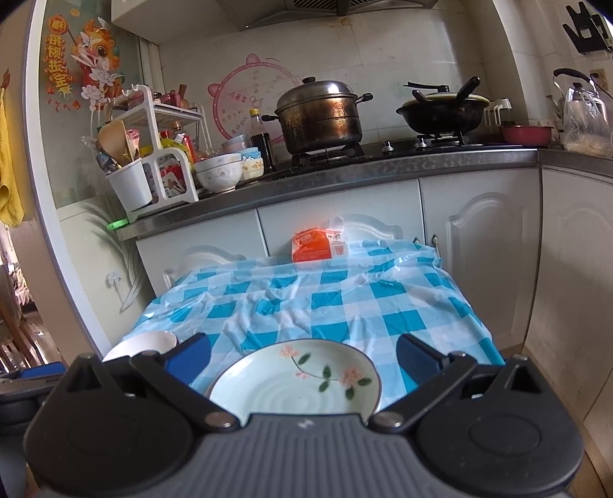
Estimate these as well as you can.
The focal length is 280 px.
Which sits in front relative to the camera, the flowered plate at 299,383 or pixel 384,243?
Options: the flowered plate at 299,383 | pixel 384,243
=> the flowered plate at 299,383
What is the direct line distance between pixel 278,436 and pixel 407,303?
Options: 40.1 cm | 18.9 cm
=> 40.1 cm
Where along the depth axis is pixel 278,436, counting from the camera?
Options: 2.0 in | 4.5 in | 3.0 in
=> 2.0 in
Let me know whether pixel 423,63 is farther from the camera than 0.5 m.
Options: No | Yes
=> Yes
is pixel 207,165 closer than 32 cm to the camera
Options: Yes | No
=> No
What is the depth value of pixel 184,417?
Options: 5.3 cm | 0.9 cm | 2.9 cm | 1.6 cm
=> 5.3 cm
